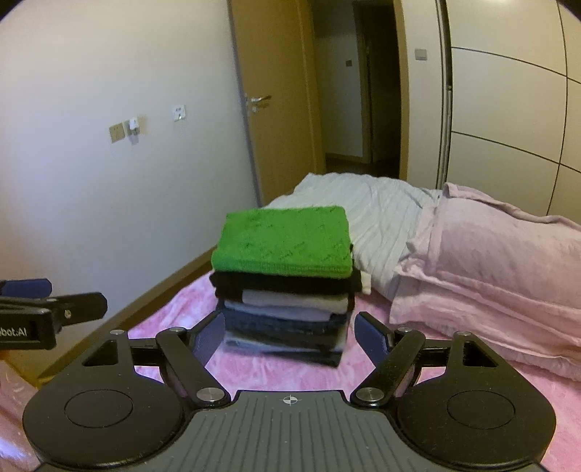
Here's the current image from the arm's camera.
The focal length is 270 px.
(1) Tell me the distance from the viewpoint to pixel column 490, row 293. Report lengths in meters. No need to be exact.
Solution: About 0.48 m
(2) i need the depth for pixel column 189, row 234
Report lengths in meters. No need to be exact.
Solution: About 1.62 m
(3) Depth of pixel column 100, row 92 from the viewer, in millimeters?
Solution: About 882 mm
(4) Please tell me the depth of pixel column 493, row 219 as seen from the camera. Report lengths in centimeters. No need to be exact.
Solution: About 52 cm
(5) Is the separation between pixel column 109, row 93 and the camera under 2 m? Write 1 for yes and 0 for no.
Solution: 1
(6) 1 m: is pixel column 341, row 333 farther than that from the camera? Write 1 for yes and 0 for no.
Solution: 0
